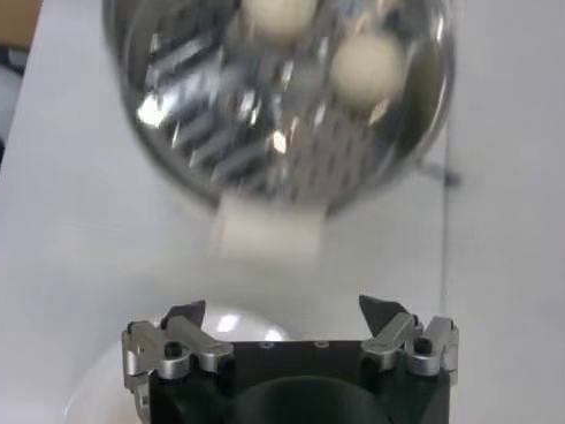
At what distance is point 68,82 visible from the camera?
478 mm

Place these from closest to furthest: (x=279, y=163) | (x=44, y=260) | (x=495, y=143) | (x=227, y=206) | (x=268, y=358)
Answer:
(x=268, y=358), (x=227, y=206), (x=279, y=163), (x=44, y=260), (x=495, y=143)

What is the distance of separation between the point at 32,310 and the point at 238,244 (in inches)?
11.65

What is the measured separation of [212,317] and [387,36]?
361 millimetres

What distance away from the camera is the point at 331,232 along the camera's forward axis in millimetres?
522

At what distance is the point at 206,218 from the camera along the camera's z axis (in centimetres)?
48.6

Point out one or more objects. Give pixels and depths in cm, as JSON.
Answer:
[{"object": "steamer", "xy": [276, 105], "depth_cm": 37.8}]

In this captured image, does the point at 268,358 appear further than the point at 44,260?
No

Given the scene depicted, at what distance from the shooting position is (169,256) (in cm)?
46.7

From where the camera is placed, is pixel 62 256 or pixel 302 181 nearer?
pixel 302 181

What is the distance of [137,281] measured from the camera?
453 millimetres

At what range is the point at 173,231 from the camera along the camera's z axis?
474mm

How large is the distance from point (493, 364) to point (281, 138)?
44.7 centimetres

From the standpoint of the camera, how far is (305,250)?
30.6 centimetres

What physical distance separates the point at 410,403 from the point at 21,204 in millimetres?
478

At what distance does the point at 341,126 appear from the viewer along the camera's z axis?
0.393 meters

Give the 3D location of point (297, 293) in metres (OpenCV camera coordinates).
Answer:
(0.019, 0.106, 0.496)

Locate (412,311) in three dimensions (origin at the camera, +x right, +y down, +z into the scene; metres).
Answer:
(0.179, 0.138, 0.528)
